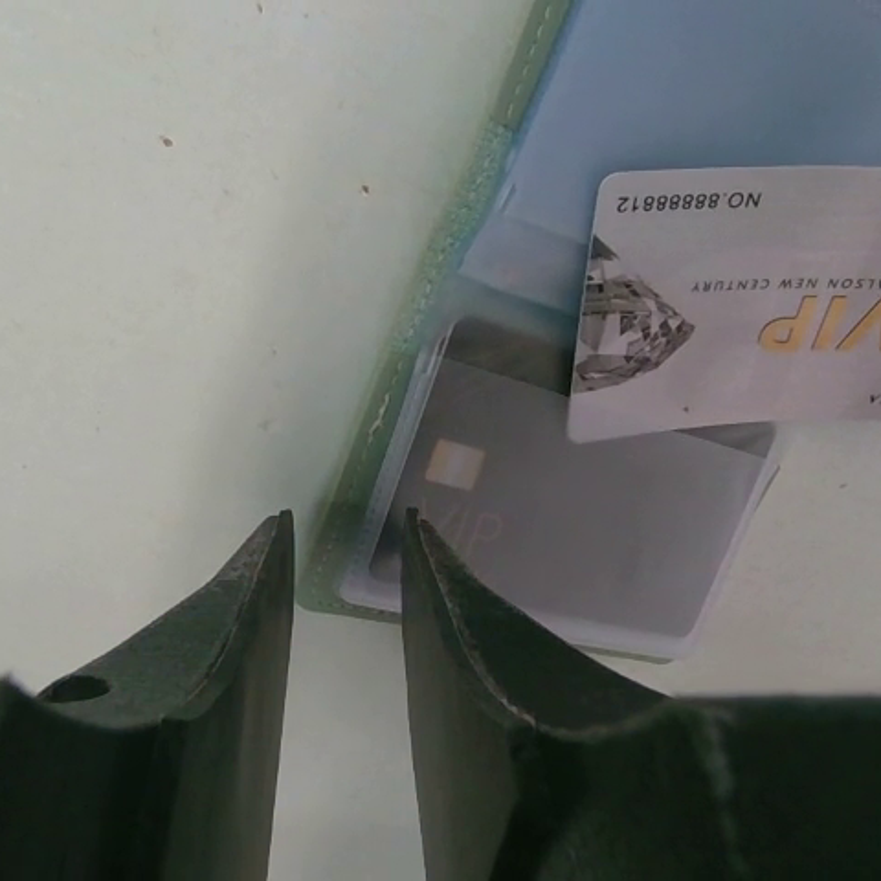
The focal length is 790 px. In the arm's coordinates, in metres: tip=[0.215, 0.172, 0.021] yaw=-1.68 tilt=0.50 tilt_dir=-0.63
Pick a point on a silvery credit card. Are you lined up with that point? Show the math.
Silvery credit card: pixel (771, 312)
Going straight down, the gripper lands at: (338, 515)
Error right in the image ~ 0.077 m
Error up in the image ~ 0.040 m
Image right, in the arm's axes = (cos(yaw), sin(yaw)) = (cos(-1.68), sin(-1.68)) = (-0.109, -0.994)
Image up, in the arm's axes = (-sin(yaw), cos(yaw)) = (0.994, -0.109)
Move = error right * image right + error up * image up = 0.077 * (-0.109, -0.994) + 0.040 * (0.994, -0.109) = (0.031, -0.081) m
Target = tip + move = (0.215, 0.172) + (0.031, -0.081) = (0.246, 0.091) m
Distance to move = sqrt(0.031**2 + (-0.081)**2) = 0.087 m
Lined up (within 0.02 m)? 0.087 >= 0.02, so no
